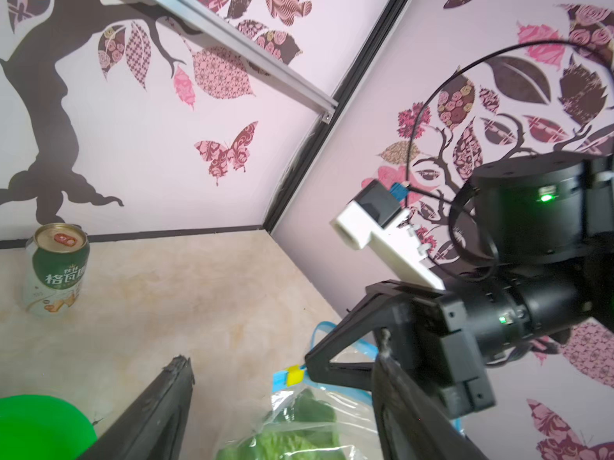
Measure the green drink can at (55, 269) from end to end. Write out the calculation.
Actual size ≈ 11.9 cm
Edges: (53, 315), (58, 223)
Size in the image = √((58 - 53)² + (315 - 223)²) = 92 px
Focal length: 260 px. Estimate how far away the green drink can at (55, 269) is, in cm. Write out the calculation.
Distance = focal length × actual size / size in the image = 260 × 11.9 / 92 = 33.6 cm
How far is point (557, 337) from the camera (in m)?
0.194
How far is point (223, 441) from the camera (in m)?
0.360
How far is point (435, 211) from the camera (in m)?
0.638
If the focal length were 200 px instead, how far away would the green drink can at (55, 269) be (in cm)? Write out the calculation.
Distance = focal length × actual size / size in the image = 200 × 11.9 / 92 = 25.9 cm
